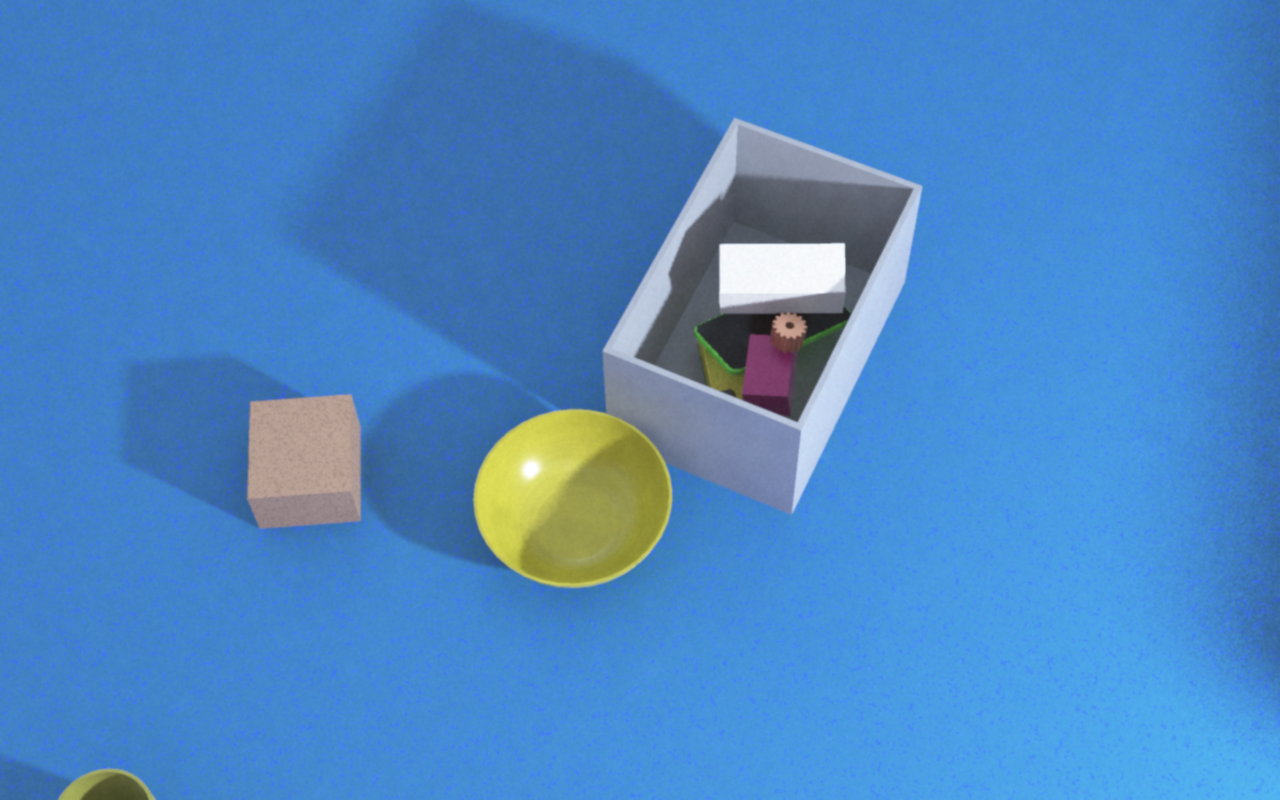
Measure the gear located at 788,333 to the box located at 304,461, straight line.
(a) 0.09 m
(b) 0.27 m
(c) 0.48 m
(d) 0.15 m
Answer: c
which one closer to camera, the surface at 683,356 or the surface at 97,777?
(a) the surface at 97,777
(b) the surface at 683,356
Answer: a
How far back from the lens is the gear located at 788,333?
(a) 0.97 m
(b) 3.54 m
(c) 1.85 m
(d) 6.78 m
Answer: c
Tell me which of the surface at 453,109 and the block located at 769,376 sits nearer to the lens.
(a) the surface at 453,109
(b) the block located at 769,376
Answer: b
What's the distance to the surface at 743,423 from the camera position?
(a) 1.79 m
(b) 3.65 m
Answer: a
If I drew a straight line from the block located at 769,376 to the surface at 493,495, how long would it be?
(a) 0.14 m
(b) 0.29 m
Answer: b
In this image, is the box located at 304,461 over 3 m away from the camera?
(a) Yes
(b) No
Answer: b
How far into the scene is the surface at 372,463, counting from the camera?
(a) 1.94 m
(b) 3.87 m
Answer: a
